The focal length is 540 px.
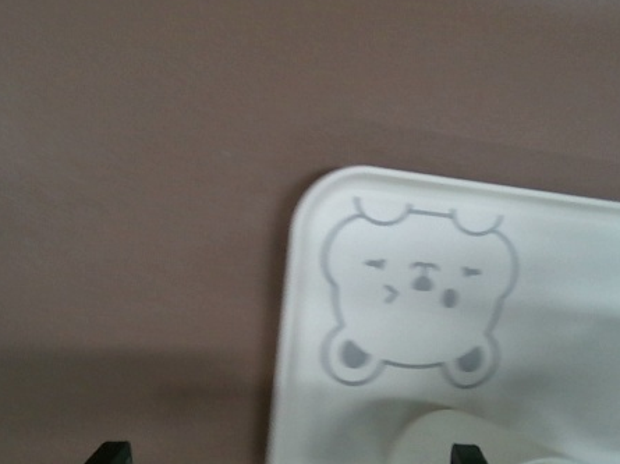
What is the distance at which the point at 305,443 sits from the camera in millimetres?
246

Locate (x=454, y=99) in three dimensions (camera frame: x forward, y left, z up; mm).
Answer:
(263, -70, 64)

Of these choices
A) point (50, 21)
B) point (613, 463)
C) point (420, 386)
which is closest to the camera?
point (50, 21)

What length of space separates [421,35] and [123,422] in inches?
8.74

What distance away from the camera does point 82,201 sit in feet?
0.743

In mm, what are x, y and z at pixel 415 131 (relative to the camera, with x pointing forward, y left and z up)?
(259, -50, 47)

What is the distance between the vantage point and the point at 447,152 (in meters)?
0.263

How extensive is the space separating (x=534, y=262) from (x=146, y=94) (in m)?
0.201

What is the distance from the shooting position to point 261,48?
0.242 meters

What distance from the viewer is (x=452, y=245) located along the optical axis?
0.261 meters

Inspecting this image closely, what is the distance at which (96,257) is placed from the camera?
0.747 ft

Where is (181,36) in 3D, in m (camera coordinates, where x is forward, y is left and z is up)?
(0.235, 0.054, 0.082)

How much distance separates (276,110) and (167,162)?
53 mm

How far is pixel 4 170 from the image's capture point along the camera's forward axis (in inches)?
8.66

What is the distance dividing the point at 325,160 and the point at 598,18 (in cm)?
16.5

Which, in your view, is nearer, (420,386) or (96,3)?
(96,3)

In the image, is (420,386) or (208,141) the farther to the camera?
(420,386)

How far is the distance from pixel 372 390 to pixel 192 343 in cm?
8.7

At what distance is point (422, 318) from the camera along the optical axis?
25.8cm

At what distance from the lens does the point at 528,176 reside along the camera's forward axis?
273 mm

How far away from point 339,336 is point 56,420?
0.416 ft

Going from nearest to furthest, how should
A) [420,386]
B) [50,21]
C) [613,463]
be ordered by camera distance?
[50,21] < [420,386] < [613,463]

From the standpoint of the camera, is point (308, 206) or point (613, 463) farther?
point (613, 463)
